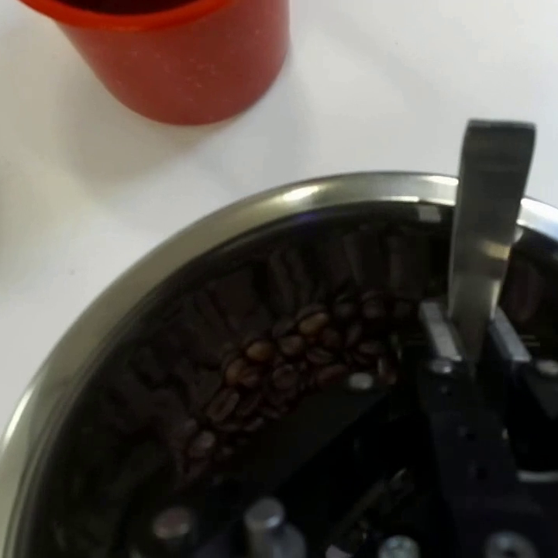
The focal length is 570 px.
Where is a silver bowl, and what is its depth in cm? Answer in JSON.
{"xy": [354, 186], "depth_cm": 17.5}
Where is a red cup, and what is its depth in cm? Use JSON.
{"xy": [191, 74], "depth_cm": 18.6}
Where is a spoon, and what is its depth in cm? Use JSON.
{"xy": [490, 201], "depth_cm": 13.6}
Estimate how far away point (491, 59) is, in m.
0.242
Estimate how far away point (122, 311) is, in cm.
16.0
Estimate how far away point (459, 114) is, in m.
0.238
